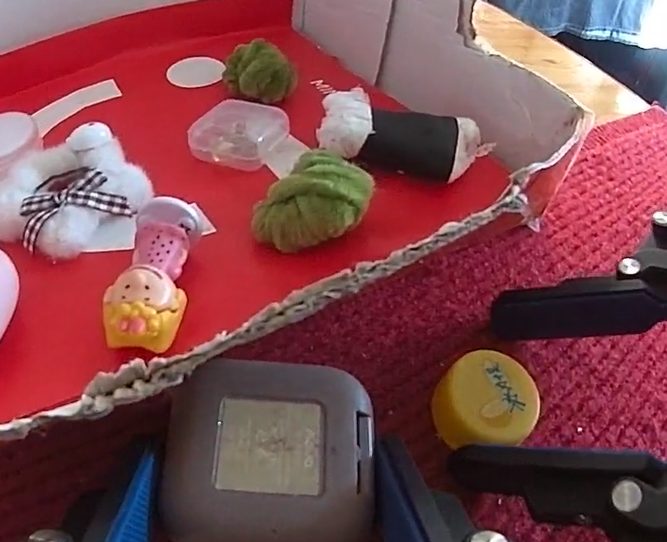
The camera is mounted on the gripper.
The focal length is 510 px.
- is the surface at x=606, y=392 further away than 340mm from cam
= No
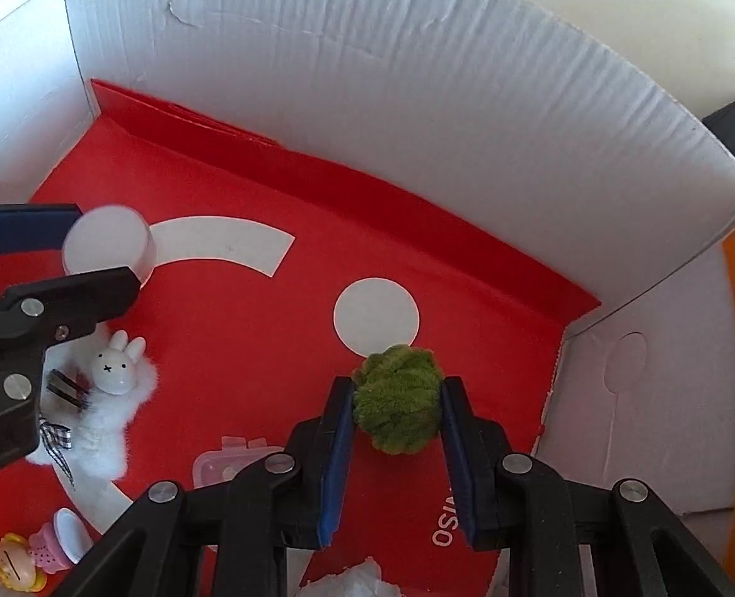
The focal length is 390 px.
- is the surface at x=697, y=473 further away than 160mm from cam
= No
